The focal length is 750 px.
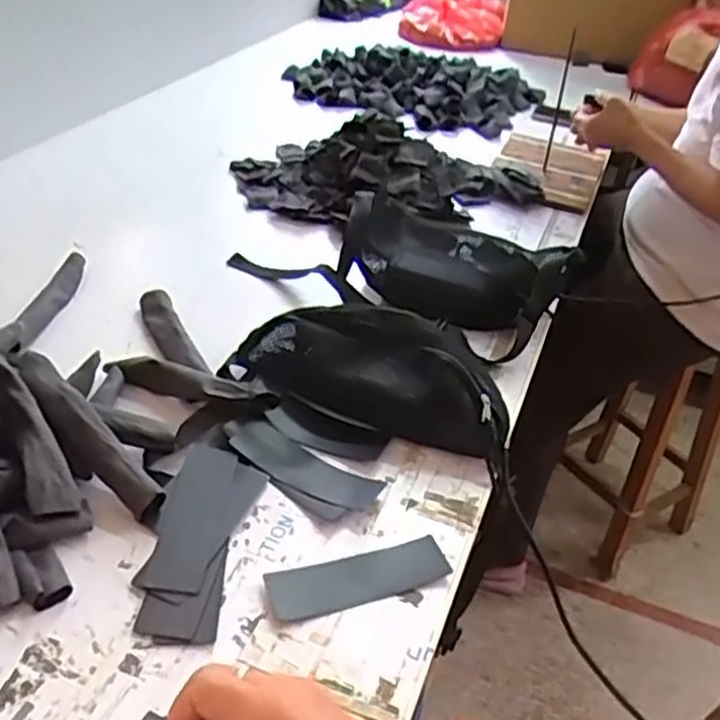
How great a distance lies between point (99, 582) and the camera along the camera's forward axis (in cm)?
58.3

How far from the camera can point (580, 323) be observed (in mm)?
1245

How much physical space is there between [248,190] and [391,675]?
79.3 centimetres

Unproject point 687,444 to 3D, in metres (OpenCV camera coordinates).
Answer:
(0.879, 0.227, 2.026)

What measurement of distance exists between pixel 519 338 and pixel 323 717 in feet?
1.81

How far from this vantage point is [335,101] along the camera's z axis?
1.51 meters

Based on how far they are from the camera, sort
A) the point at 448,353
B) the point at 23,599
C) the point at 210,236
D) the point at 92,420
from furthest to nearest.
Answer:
the point at 210,236 > the point at 448,353 > the point at 92,420 > the point at 23,599

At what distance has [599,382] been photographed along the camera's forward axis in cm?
137.2

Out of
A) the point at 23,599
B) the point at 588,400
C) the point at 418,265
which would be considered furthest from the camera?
the point at 588,400

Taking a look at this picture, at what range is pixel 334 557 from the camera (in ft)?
2.06

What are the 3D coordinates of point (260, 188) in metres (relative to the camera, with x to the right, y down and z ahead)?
(-0.152, -0.261, 1.147)

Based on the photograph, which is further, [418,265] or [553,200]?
[553,200]

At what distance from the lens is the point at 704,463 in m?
1.77

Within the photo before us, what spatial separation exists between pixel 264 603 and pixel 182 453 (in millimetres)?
168

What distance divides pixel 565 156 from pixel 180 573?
1.06 meters

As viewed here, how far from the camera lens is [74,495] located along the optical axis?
0.61 m

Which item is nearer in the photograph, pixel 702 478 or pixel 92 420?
pixel 92 420

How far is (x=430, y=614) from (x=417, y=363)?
0.24 m

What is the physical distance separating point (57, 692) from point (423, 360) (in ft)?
1.36

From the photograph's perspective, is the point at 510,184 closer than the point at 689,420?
Yes

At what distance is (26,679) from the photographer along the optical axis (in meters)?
0.52

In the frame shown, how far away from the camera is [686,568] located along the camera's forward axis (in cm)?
170.8

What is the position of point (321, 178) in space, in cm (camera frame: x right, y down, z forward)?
(-6.0, -27.9, 115.9)
